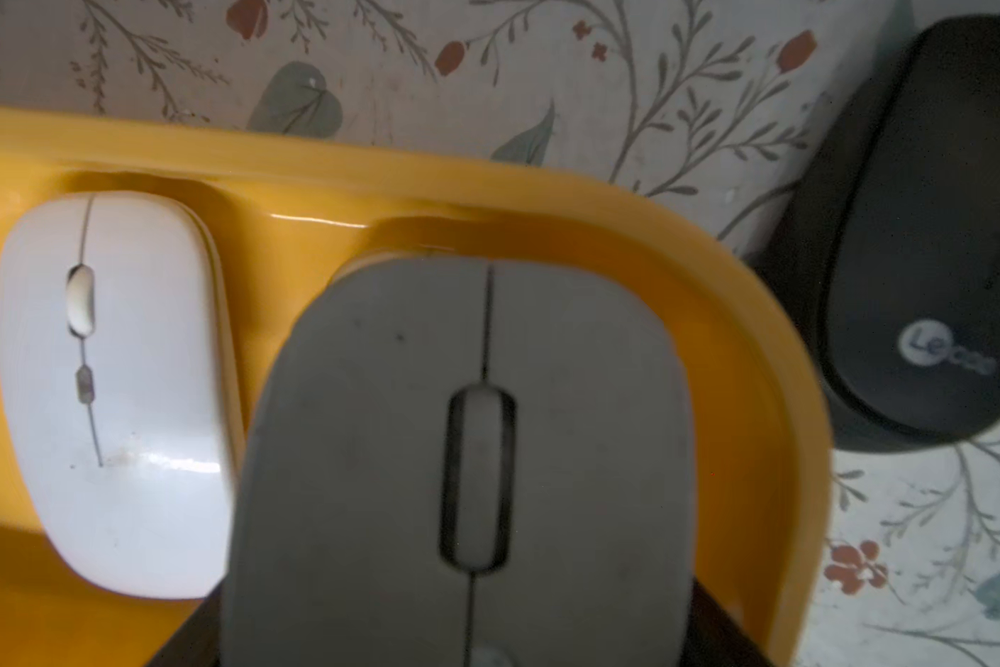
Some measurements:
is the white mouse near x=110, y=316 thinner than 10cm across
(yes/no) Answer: yes
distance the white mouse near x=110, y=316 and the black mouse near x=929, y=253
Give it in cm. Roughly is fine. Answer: 19
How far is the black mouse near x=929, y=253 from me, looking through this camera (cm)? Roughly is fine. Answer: 11
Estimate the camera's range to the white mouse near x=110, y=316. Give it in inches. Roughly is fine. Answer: 5
